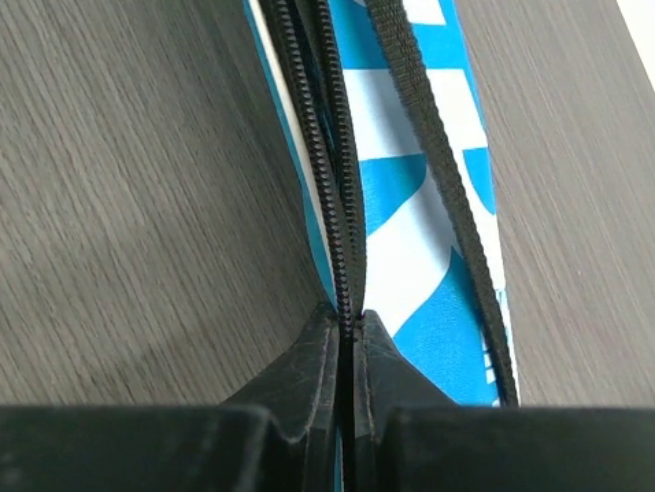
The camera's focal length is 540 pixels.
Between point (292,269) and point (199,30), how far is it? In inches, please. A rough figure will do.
5 in
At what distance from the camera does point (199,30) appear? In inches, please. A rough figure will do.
10 in
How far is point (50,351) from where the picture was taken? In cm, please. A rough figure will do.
19 cm
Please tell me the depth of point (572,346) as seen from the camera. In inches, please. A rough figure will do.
14 in
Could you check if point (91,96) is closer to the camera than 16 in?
yes
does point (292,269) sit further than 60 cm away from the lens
no
